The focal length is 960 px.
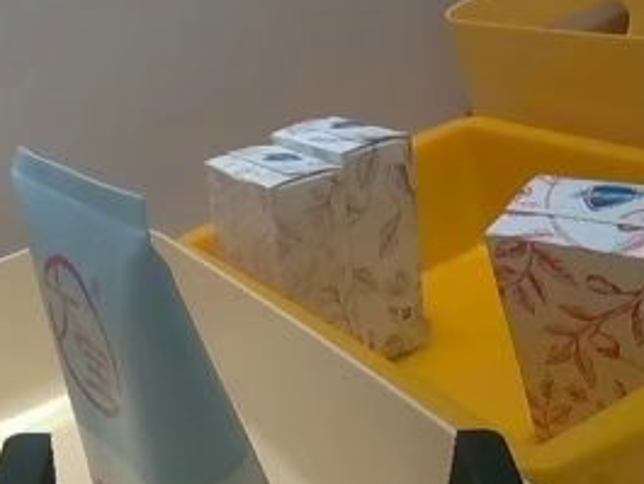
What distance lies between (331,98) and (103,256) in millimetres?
363

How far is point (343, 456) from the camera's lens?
0.317 meters

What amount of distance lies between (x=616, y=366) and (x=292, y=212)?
13.6cm

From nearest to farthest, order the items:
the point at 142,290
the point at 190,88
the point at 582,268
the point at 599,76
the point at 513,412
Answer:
the point at 142,290, the point at 582,268, the point at 513,412, the point at 599,76, the point at 190,88

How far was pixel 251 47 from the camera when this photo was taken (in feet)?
1.636

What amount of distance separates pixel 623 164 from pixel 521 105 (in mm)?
79

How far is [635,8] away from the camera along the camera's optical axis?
59.7 cm

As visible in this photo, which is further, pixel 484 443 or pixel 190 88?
pixel 190 88

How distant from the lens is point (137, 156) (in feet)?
1.586

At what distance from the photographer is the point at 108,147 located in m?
0.474

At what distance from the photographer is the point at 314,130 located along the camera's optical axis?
0.423 meters

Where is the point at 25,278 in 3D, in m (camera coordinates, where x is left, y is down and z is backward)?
(0.140, 0.017, -0.441)

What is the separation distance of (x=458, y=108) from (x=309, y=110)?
0.315 ft

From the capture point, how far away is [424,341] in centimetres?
43.2

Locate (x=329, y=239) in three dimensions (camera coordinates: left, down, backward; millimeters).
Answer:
(-2, -1, -389)

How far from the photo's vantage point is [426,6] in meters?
0.543

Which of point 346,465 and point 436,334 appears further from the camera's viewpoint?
point 436,334

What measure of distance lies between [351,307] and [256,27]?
17.3 centimetres

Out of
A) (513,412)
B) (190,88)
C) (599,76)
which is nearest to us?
(513,412)

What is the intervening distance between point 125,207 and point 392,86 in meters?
0.389

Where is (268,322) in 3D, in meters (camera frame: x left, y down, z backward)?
(0.020, 0.029, -0.345)

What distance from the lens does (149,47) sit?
1.552ft

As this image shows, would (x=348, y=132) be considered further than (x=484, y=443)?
Yes
